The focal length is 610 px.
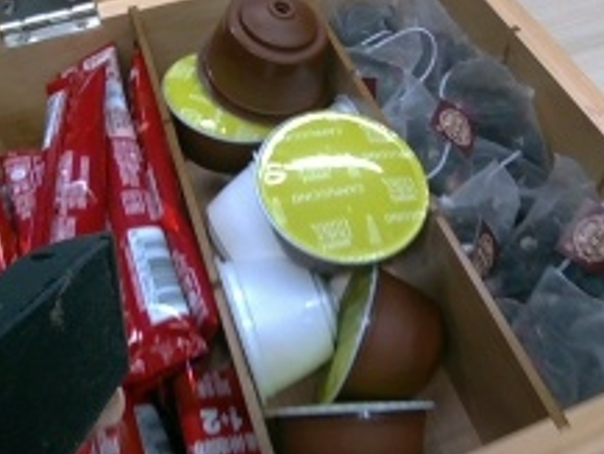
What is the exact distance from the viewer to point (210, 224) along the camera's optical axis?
23.0 cm

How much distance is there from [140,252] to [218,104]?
7.3 centimetres

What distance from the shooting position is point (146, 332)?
17.4cm

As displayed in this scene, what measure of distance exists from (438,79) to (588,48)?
0.482 ft

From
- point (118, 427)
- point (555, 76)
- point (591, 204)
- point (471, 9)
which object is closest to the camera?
point (118, 427)

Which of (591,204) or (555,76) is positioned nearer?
(591,204)

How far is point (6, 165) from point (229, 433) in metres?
0.118

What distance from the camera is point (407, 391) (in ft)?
0.617

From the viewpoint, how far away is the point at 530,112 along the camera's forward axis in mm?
219

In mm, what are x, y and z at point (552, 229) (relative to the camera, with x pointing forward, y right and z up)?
(203, 88, -1)

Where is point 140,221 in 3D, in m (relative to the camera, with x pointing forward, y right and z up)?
(0.196, -0.050, 0.002)

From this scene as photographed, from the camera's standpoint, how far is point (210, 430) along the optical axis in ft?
0.588

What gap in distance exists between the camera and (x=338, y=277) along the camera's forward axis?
0.203 meters

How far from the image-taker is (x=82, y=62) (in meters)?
0.256

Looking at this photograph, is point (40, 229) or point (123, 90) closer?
point (40, 229)

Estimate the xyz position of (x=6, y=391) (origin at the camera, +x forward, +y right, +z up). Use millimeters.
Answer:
(68, -31, -18)

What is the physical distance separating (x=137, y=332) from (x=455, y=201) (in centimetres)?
10.7

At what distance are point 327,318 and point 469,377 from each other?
5.1cm

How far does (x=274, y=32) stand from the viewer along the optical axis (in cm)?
21.7

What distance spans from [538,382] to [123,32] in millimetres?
213

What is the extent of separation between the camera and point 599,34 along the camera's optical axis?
1.121 ft

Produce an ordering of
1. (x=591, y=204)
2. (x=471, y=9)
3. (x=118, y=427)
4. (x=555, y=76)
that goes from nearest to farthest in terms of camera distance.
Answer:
(x=118, y=427), (x=591, y=204), (x=555, y=76), (x=471, y=9)

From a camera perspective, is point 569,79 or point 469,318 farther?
point 569,79
